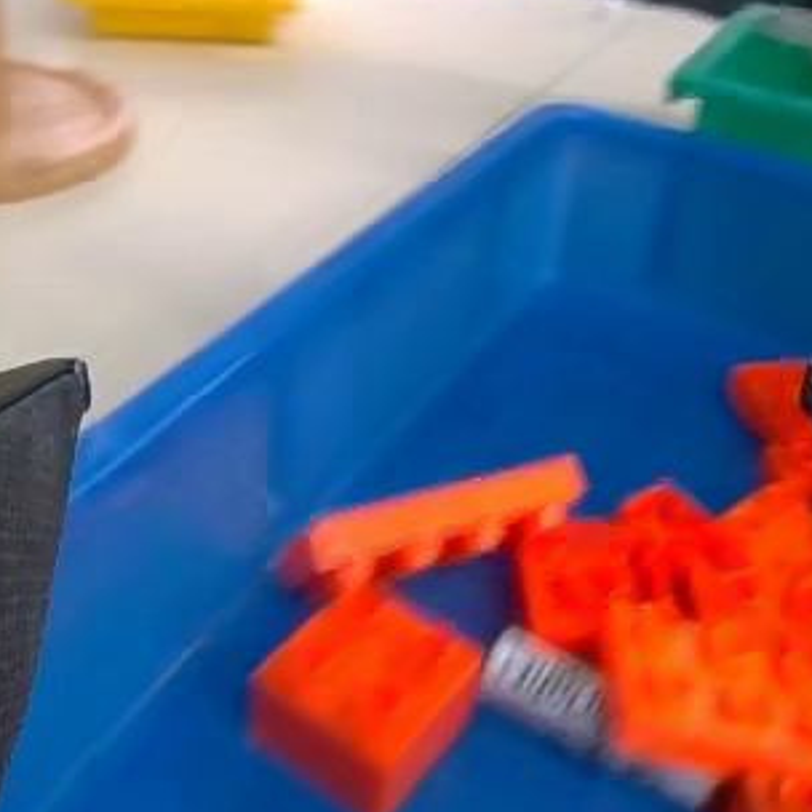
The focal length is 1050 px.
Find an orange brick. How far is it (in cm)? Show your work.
Position in the image: (367, 695)
Edge pixels: (303, 773), (421, 619)
Size in pixels = √((421 − 303)² + (773 − 619)²) = 194 px
Real size ≈ 3.6 cm
Distance from the camera = focal length × real size / size in pixels = 1050 × 3.6 / 194 = 19.5 cm
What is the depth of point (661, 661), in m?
0.196
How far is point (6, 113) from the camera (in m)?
0.413
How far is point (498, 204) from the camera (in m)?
0.305
